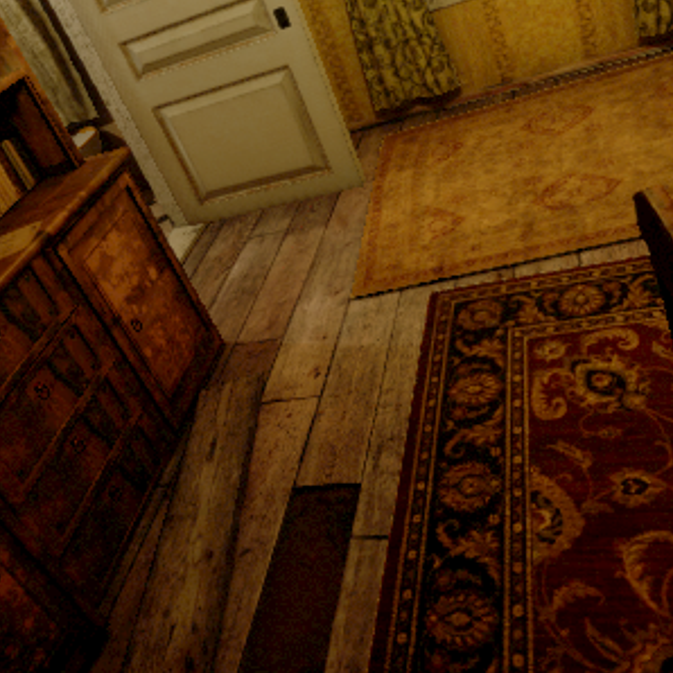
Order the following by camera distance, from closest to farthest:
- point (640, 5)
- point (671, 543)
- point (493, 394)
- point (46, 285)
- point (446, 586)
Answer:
point (671, 543) → point (446, 586) → point (46, 285) → point (493, 394) → point (640, 5)

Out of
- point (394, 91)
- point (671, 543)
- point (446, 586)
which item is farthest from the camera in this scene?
point (394, 91)

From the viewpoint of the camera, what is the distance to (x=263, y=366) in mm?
2917

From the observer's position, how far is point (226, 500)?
2346 mm

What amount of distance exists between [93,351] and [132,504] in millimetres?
541

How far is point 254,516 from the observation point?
232 centimetres

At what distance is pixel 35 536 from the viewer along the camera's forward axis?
6.75 feet

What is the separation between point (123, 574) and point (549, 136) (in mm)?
2734

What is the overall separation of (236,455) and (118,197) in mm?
1016

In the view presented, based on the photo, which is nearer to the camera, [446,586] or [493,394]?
[446,586]

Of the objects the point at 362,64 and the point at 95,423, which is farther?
the point at 362,64

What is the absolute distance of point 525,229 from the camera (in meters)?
2.99

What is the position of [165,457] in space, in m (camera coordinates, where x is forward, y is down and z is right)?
(2.66, 0.43, -0.62)

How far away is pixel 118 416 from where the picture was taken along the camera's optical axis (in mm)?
2461

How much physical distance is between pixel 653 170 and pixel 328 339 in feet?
5.00

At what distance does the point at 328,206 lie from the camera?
3847 millimetres

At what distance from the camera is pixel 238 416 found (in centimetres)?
265

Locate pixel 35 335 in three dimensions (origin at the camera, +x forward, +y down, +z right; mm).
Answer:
(2150, -10, -907)

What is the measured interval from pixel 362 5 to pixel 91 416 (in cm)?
278

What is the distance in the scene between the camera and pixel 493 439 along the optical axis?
7.22ft

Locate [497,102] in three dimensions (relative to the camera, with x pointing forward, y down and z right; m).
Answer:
(4.12, -1.37, 0.93)

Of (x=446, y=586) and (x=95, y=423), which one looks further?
(x=95, y=423)

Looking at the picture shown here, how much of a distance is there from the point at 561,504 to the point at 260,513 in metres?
0.90
